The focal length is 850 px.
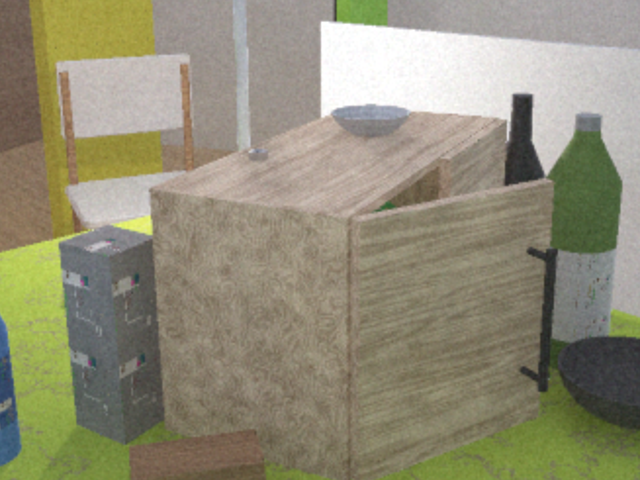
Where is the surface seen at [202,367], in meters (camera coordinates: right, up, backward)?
(-0.122, -0.132, -0.895)

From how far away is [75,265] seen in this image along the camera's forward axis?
880mm

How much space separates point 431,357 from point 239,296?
0.648 ft

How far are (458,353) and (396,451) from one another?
0.115m

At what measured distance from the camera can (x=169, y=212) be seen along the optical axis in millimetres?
853

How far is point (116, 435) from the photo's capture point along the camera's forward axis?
92.2 cm

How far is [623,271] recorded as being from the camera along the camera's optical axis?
1.453 metres

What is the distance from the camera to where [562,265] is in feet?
3.352

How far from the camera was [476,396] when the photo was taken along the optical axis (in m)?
0.898

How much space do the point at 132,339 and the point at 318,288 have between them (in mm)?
225

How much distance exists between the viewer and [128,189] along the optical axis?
265.9 centimetres

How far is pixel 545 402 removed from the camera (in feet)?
3.261

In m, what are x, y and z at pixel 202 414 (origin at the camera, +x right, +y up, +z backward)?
(-0.124, -0.184, -0.915)

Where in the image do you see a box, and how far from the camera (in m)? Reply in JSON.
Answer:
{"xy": [112, 332], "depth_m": 0.877}
